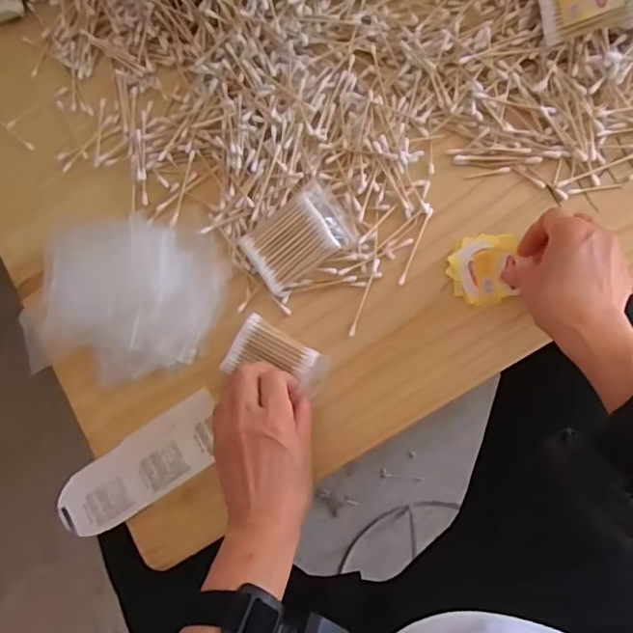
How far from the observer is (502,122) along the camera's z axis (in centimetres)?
46.1

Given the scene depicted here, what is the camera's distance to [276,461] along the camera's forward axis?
0.38 meters

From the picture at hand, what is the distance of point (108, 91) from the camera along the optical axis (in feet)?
1.74

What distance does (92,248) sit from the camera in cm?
49.1

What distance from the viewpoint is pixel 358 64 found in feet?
1.61

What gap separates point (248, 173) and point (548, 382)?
317mm

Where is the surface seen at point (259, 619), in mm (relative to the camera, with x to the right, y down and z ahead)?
(-34, 178, 323)

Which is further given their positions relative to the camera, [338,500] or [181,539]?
[338,500]

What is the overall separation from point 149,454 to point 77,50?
1.296 ft

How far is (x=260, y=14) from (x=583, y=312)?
367mm

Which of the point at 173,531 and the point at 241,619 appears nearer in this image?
the point at 241,619

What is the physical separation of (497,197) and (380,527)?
629 millimetres

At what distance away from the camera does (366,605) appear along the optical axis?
17.07 inches

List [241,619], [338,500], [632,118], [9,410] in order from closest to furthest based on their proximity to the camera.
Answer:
[241,619] < [632,118] < [338,500] < [9,410]

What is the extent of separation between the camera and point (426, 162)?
48.0cm

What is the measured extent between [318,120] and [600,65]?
234 mm

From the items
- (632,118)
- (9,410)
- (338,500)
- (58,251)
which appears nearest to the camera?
(632,118)

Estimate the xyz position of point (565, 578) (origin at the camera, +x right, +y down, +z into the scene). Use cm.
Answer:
(17.9, 18.7, 39.2)

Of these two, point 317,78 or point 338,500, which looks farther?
point 338,500

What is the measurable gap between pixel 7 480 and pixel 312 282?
34.24 inches

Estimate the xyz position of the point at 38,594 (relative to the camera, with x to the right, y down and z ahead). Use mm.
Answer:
(-524, 524, 1032)

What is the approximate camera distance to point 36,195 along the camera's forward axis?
54.1 cm

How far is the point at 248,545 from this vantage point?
35.3cm
